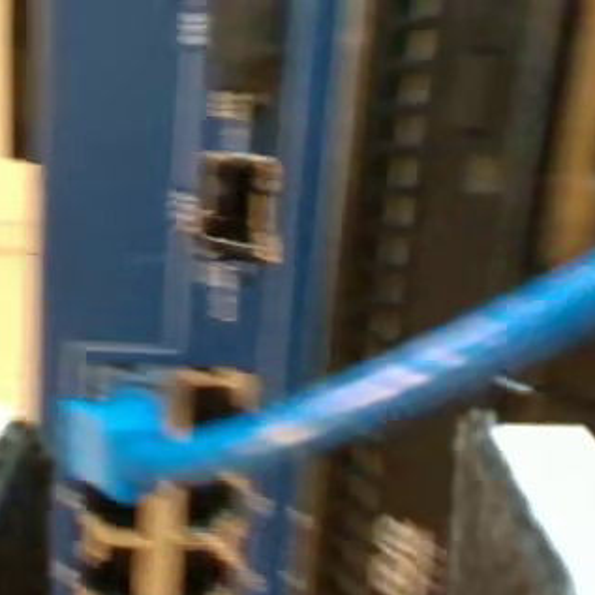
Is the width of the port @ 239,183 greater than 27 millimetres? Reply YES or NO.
NO
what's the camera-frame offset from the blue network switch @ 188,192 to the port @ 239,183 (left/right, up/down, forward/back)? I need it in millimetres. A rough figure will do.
8 millimetres to the right; 1 millimetre up; 0 millimetres back
